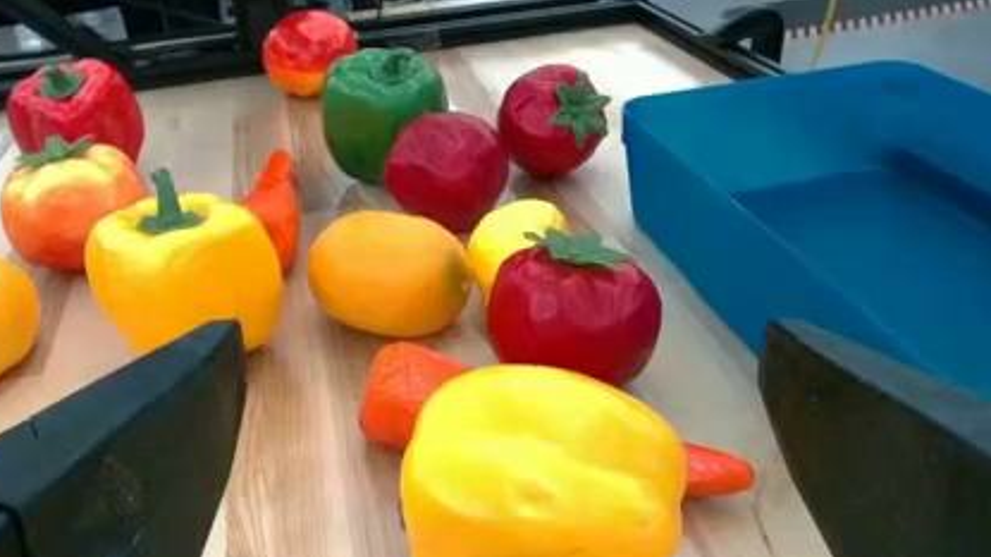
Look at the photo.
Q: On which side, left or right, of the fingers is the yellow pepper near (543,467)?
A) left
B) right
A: B
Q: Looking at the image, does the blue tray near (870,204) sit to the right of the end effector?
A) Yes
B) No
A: A
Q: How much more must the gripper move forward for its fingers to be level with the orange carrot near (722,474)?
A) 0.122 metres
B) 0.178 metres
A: A
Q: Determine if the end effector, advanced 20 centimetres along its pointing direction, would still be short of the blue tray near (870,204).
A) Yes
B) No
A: A
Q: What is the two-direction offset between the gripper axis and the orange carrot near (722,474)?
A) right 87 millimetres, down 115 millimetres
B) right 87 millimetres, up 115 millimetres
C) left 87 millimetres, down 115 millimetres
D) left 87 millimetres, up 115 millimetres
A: A
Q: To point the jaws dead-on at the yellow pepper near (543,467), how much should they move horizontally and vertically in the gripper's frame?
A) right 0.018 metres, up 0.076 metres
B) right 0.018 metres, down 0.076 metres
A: B
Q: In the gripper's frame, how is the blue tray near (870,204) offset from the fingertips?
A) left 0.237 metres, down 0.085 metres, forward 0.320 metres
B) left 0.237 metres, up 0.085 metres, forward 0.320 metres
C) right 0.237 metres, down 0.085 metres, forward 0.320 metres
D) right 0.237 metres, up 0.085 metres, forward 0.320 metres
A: C
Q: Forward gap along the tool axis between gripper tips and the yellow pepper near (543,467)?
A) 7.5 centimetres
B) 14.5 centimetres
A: A
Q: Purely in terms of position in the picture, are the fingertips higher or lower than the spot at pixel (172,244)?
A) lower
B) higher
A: A
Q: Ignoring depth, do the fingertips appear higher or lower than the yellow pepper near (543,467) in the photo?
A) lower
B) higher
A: B
